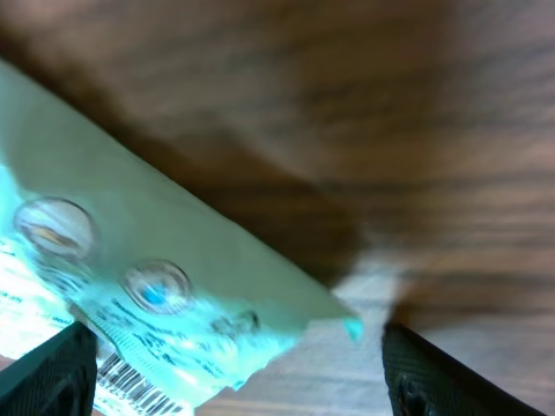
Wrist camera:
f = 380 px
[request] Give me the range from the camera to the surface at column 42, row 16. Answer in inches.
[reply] About 2.8 inches.
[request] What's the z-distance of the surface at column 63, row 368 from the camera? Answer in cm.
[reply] About 7.5 centimetres.
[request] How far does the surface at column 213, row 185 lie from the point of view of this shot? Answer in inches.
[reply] About 3.3 inches.
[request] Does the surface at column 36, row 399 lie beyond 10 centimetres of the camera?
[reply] No.
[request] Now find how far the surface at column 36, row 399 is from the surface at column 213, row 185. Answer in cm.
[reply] About 5.3 centimetres.
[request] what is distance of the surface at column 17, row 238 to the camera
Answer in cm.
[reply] About 7.8 centimetres.
